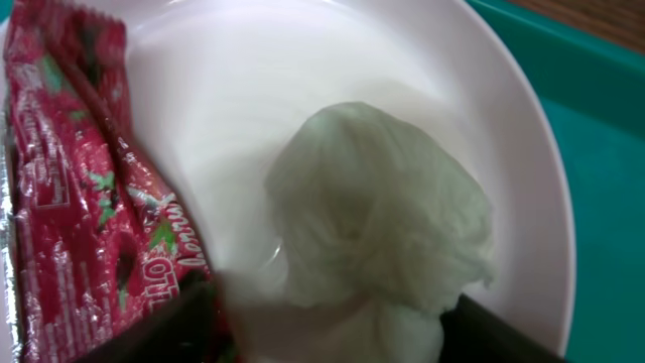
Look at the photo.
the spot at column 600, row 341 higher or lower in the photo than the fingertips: Lower.
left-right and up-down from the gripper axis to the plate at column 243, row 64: Left by 2.5 cm, up by 6.1 cm.
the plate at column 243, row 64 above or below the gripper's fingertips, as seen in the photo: Above.
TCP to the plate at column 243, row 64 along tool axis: 4.1 cm.
